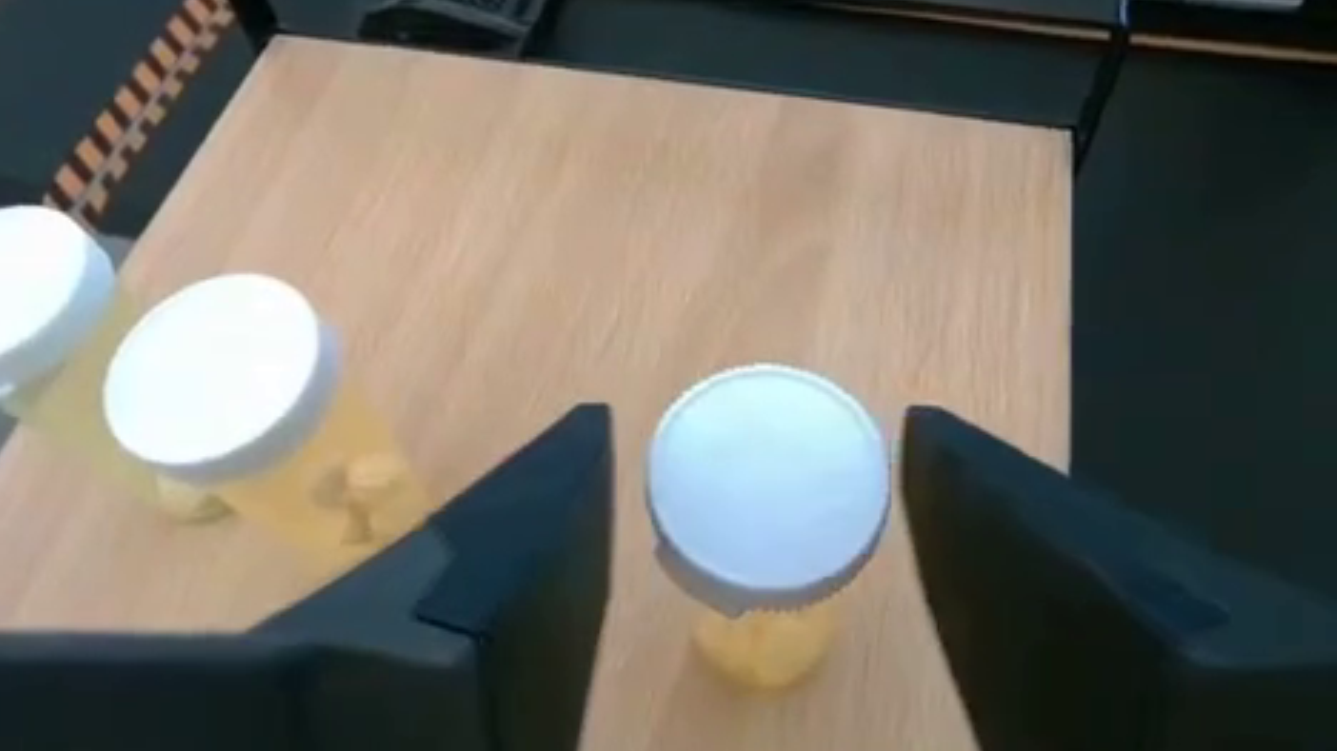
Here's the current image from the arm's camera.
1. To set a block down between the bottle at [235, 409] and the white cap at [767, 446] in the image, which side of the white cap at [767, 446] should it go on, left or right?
left
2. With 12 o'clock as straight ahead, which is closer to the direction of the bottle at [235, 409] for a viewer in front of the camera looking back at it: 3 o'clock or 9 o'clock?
3 o'clock
